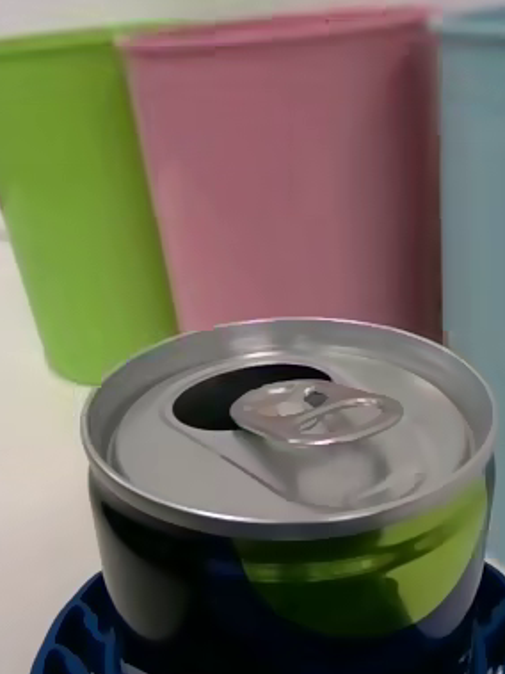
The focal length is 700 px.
Where in the image can you see a pink bin?
292,187
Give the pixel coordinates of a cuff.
cuff not found
